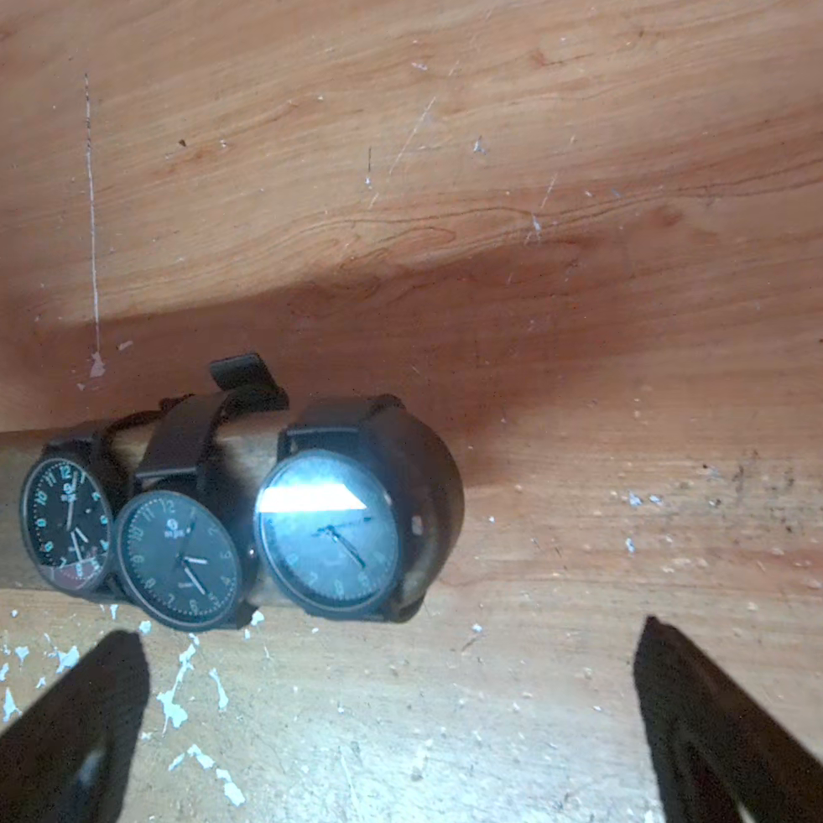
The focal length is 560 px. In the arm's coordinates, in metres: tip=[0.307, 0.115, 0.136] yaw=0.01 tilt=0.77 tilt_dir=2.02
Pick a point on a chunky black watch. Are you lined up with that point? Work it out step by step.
Chunky black watch: pixel (72, 491)
Going straight down, the gripper lands at: (524, 560)
Error right in the picture ≈ -0.116 m
Error up in the picture ≈ 0.022 m
Picture right, in the arm's axes = (cos(yaw), sin(yaw)) = (cos(0.01), sin(0.01)) = (1.000, 0.010)
Picture up, in the arm's axes = (-sin(yaw), cos(yaw)) = (-0.010, 1.000)
Move = error right × picture right + error up × picture up = -0.116 × (1.000, 0.010) + 0.022 × (-0.010, 1.000) = (-0.116, 0.021) m
Target = tip + move = (0.307, 0.115) + (-0.116, 0.021) = (0.191, 0.136) m
Distance to move = √((-0.116)² + 0.021²) = 0.118 m
Lined up (within 0.02 m)? 0.118 ≥ 0.02, so no
